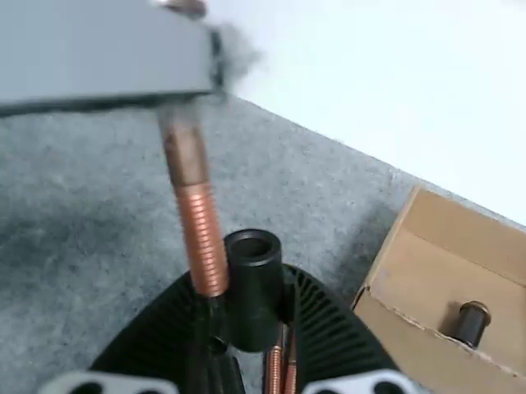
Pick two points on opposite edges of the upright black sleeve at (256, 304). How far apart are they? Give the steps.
Actual span: about 4.0 cm
Endpoints: (253, 229), (258, 352)
Span in the image = sqrt((258 - 253)^2 + (352 - 229)^2) = 123 px
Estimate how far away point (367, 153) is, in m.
0.487
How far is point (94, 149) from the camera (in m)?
0.368
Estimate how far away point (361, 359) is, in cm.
8.2
